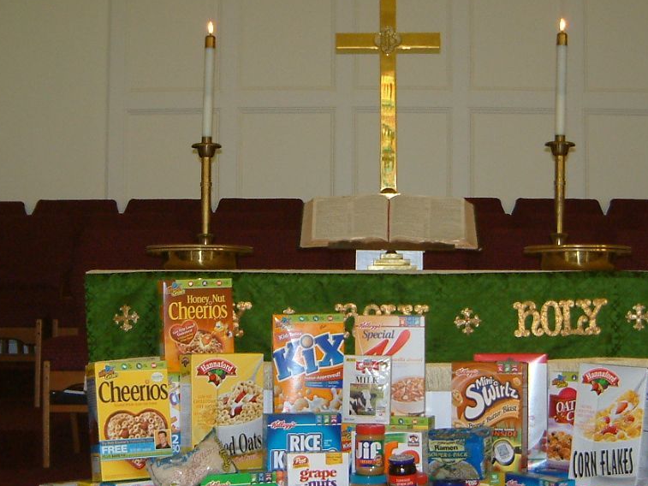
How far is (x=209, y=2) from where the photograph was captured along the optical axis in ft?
23.1

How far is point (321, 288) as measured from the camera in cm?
261

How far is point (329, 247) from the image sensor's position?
2.86 meters

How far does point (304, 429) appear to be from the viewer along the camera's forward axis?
238 centimetres

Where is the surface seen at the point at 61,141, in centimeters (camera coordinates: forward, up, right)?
(706, 75, -196)

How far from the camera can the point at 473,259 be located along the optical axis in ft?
14.8

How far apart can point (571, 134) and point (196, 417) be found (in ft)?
16.1

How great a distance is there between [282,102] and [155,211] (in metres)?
1.61

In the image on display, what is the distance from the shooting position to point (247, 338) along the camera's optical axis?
8.62ft

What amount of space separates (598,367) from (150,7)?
5.56 metres

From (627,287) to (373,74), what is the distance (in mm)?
4574

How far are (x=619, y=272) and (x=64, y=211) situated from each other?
4.46m

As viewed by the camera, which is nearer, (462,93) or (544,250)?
(544,250)

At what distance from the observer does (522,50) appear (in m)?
6.84

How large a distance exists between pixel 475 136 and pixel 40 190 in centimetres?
327

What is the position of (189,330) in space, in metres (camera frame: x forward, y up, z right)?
(2.52, -0.24, -0.37)

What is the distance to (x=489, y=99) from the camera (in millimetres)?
6805

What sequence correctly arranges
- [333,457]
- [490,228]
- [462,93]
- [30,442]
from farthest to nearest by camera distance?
[462,93]
[490,228]
[30,442]
[333,457]

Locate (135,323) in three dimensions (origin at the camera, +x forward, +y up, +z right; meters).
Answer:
(2.64, -0.23, -0.54)

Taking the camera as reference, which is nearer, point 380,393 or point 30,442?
point 380,393

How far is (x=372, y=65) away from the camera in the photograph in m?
6.88

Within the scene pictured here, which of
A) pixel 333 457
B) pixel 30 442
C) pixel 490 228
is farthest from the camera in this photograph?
pixel 490 228
